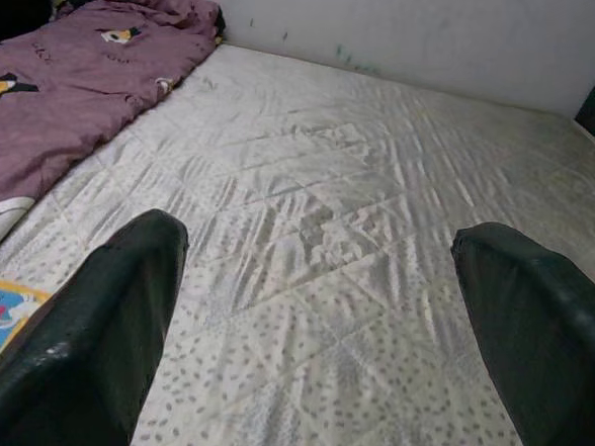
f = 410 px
Q: Which is farther away in this picture, the point at column 337, row 86 or the point at column 144, row 169?
a) the point at column 144, row 169
b) the point at column 337, row 86
A: b
Q: Which is farther away in this picture, the point at column 393, row 419 or the mattress located at column 348, row 250?
a) the mattress located at column 348, row 250
b) the point at column 393, row 419
A: a
Q: Which is farther away in this picture, the point at column 480, row 386 or the point at column 405, row 436?
a) the point at column 405, row 436
b) the point at column 480, row 386
A: b
Q: Which is farther away in this picture, the point at column 64, row 209 or the point at column 481, row 203?
a) the point at column 64, row 209
b) the point at column 481, row 203
A: b
Q: Judging from the image, how far is the mattress located at column 348, row 250 from the point at column 393, row 419?
a) 27.3 centimetres
b) 17.0 centimetres
c) 10.5 centimetres
A: a
Q: How distant is the point at column 64, row 209 from the point at column 144, row 169?
a) 7.9 centimetres
b) 33.6 centimetres
c) 16.2 centimetres
d) 69.4 centimetres
A: c
